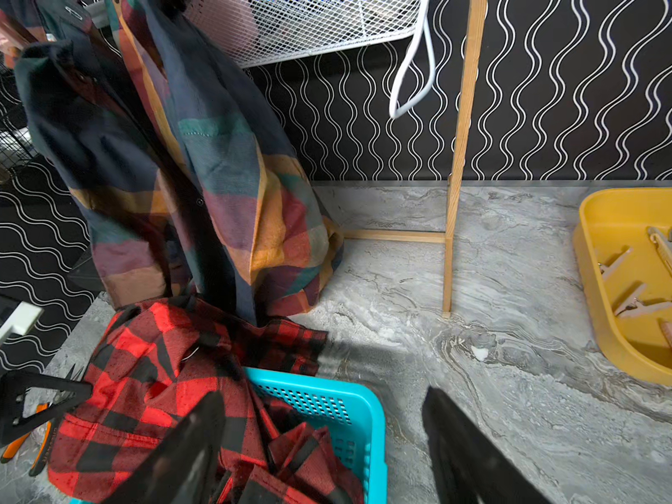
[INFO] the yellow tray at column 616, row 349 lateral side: right
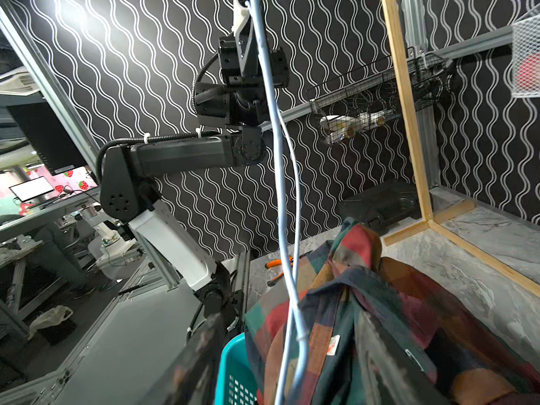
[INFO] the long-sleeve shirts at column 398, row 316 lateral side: right
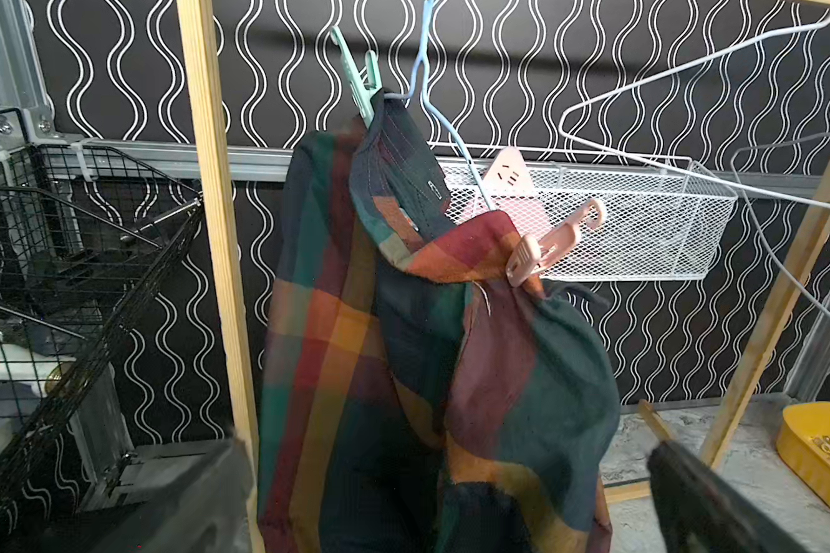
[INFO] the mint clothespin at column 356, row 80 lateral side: left
